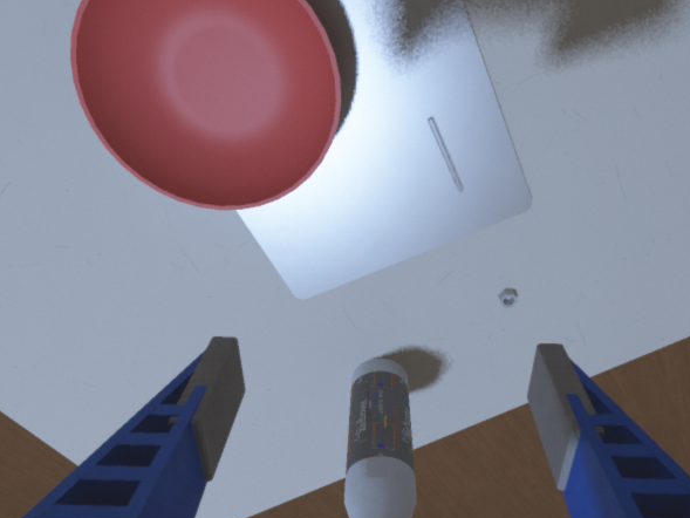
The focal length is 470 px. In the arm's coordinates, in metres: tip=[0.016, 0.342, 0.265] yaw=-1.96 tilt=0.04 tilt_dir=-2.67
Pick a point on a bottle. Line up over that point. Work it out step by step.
Bottle: at (380, 451)
Where the gripper would land: (380, 132)
Offset right in the image ≈ 0.000 m
Offset up in the image ≈ -0.206 m
Image right, in the arm's axes = (cos(yaw), sin(yaw)) = (cos(-1.96), sin(-1.96)) = (-0.379, -0.925)
Image up, in the arm's axes = (-sin(yaw), cos(yaw)) = (0.925, -0.379)
Move = offset right * image right + offset up * image up = 0.000 * (-0.379, -0.925) + (-0.206) * (0.925, -0.379) = (-0.191, 0.078) m
New position = tip + move = (0.016, 0.342) + (-0.191, 0.078) = (-0.175, 0.420) m
Distance to move = sqrt((-0.191)^2 + 0.078^2) = 0.206 m
Lined up already (within 0.02 m)? 0.206 >= 0.02, so no
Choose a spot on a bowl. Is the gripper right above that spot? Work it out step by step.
Bowl: at (205, 74)
Where the gripper would land: (380, 132)
Offset right in the image ≈ -0.111 m
Offset up in the image ≈ 0.038 m
Image right, in the arm's axes = (cos(yaw), sin(yaw)) = (cos(-1.96), sin(-1.96)) = (-0.379, -0.925)
Image up, in the arm's axes = (-sin(yaw), cos(yaw)) = (0.925, -0.379)
Move = offset right * image right + offset up * image up = -0.111 * (-0.379, -0.925) + 0.038 * (0.925, -0.379) = (0.077, 0.088) m
New position = tip + move = (0.016, 0.342) + (0.077, 0.088) = (0.093, 0.430) m
Distance to move = sqrt(0.077^2 + 0.088^2) = 0.117 m
Lined up (within 0.02 m)? 0.117 >= 0.02, so no
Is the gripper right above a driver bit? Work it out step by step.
Driver bit: at (445, 154)
Where the gripper would land: (380, 132)
Offset right in the image ≈ 0.045 m
Offset up in the image ≈ -0.014 m
Image right, in the arm's axes = (cos(yaw), sin(yaw)) = (cos(-1.96), sin(-1.96)) = (-0.379, -0.925)
Image up, in the arm's axes = (-sin(yaw), cos(yaw)) = (0.925, -0.379)
Move = offset right * image right + offset up * image up = 0.045 * (-0.379, -0.925) + (-0.014) * (0.925, -0.379) = (-0.030, -0.036) m
New position = tip + move = (0.016, 0.342) + (-0.030, -0.036) = (-0.014, 0.306) m
Distance to move = sqrt((-0.030)^2 + (-0.036)^2) = 0.047 m
Lined up (within 0.02 m)? 0.047 >= 0.02, so no
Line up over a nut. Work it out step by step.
Nut: at (510, 301)
Where the gripper would land: (380, 132)
Offset right in the image ≈ 0.108 m
Offset up in the image ≈ -0.142 m
Image right, in the arm's axes = (cos(yaw), sin(yaw)) = (cos(-1.96), sin(-1.96)) = (-0.379, -0.925)
Image up, in the arm's axes = (-sin(yaw), cos(yaw)) = (0.925, -0.379)
Move = offset right * image right + offset up * image up = 0.108 * (-0.379, -0.925) + (-0.142) * (0.925, -0.379) = (-0.172, -0.046) m
New position = tip + move = (0.016, 0.342) + (-0.172, -0.046) = (-0.156, 0.296) m
Distance to move = sqrt((-0.172)^2 + (-0.046)^2) = 0.178 m
Lined up already (within 0.02 m)? 0.178 >= 0.02, so no
